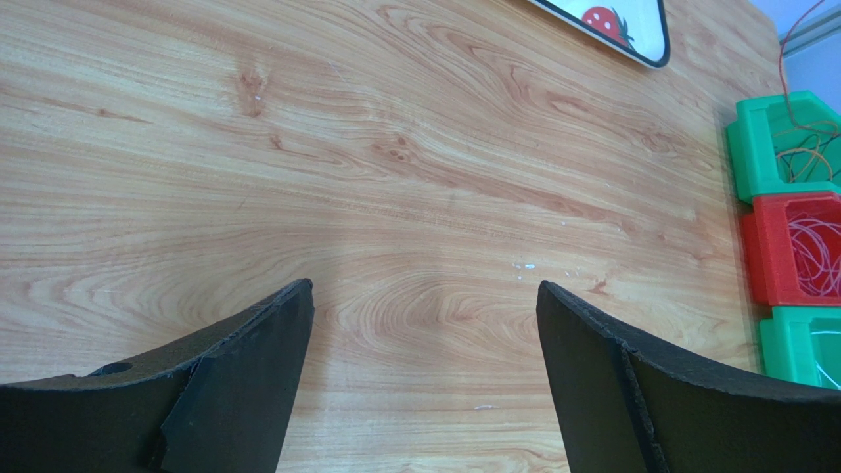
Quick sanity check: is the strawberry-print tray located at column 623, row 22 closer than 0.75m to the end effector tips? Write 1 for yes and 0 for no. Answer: 1
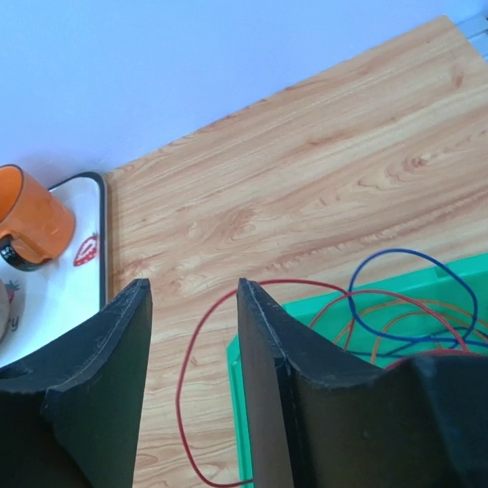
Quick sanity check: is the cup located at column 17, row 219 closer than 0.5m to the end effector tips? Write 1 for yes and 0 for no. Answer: 1
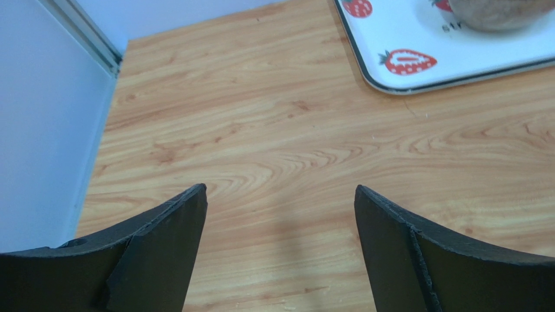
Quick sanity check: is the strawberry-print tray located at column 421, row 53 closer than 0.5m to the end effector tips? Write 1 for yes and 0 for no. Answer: 1
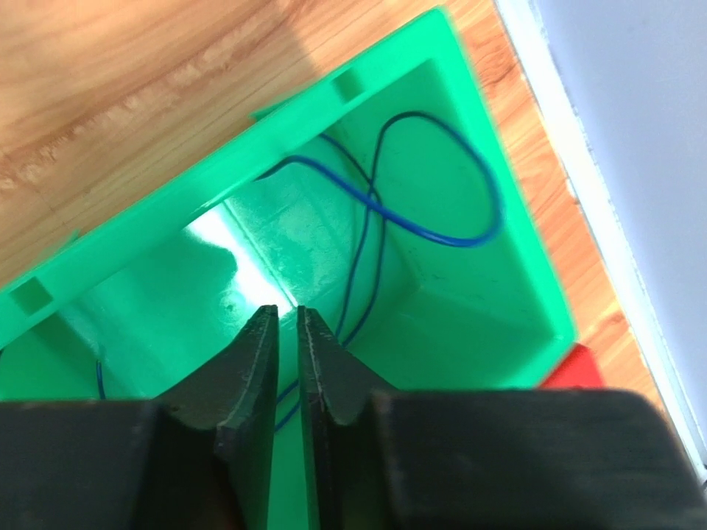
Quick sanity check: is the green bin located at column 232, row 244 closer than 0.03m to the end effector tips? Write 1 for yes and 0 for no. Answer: 0
